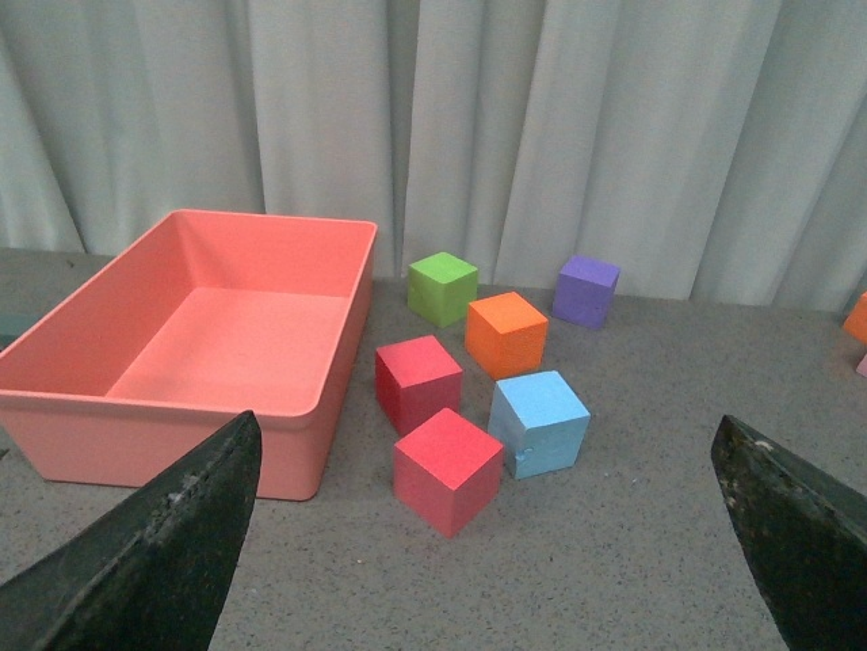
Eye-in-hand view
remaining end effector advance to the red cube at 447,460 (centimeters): 21
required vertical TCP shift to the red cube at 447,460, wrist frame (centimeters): 20 down
